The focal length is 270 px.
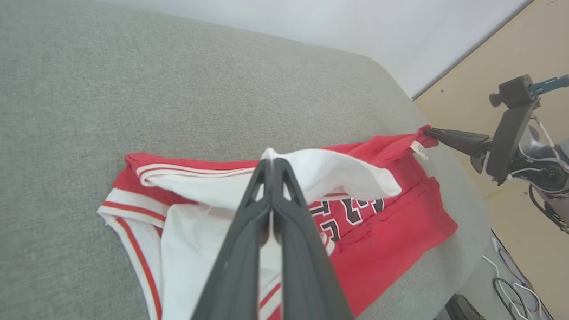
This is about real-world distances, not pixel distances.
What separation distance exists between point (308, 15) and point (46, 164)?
0.640 m

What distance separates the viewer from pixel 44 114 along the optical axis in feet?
0.649

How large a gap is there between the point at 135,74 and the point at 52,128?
108mm

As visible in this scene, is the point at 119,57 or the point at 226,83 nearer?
the point at 119,57

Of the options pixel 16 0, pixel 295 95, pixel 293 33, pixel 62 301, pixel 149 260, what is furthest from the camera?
pixel 293 33

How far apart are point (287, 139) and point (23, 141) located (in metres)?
0.258

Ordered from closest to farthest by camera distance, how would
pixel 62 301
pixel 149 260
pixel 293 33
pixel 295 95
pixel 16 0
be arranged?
pixel 62 301, pixel 149 260, pixel 16 0, pixel 295 95, pixel 293 33

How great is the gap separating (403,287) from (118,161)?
33.6 cm

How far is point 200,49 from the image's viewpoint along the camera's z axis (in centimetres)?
36.5

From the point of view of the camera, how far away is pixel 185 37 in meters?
0.350

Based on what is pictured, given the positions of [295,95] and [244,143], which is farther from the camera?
[295,95]

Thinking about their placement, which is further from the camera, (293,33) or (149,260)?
(293,33)

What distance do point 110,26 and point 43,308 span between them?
313 millimetres

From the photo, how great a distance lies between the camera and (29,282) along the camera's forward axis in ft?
0.460

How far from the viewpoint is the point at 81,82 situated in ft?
0.769

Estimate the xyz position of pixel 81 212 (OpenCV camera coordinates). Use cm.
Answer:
(-14.6, 3.8, 17.4)

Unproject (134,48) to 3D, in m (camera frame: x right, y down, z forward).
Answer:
(-0.183, -0.137, 0.303)

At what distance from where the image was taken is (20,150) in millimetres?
174

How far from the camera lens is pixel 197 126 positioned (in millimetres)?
275

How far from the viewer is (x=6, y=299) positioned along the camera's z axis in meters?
0.131

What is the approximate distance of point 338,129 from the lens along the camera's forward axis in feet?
1.317

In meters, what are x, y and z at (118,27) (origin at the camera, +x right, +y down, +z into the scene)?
(-0.208, -0.167, 0.308)

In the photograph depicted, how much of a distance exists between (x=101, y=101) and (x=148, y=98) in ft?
0.147
